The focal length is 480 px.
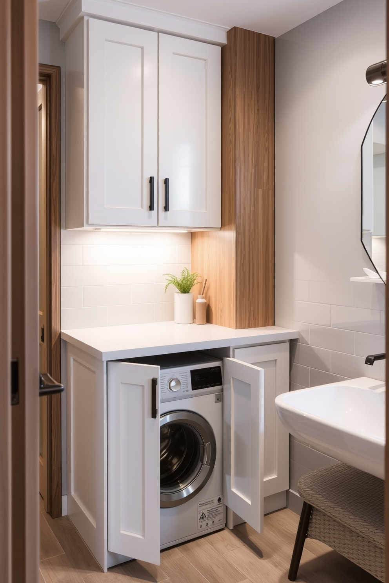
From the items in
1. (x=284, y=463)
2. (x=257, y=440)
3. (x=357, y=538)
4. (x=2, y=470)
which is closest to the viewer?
(x=2, y=470)

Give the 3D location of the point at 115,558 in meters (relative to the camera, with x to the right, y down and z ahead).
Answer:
(-0.36, 1.20, 2.14)

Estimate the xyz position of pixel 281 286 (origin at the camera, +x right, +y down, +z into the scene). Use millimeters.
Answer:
(489, -30, 2672)

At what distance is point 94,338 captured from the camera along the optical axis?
91.1 inches

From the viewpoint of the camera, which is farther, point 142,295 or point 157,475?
point 142,295

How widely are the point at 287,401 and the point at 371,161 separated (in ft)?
3.60

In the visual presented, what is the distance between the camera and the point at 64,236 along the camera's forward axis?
255 cm

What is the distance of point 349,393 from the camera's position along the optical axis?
80.5 inches

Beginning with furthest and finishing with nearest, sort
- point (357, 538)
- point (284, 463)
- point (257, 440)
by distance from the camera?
point (284, 463) > point (257, 440) > point (357, 538)

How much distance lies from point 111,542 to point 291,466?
104cm

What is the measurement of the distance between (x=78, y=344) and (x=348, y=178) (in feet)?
4.90

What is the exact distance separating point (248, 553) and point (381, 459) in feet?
3.49

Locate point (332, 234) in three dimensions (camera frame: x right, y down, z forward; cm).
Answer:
(67, -28, 233)

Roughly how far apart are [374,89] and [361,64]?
16 cm

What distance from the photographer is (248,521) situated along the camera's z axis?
2.20m

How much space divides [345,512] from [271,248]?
1405 millimetres

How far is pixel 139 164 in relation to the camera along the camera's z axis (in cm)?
237

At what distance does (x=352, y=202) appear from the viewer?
7.23 ft

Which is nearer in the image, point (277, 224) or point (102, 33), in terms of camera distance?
point (102, 33)

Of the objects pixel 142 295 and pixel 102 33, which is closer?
pixel 102 33

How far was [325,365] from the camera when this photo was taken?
239cm

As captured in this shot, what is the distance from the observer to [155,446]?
205 cm

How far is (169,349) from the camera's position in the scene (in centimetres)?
216
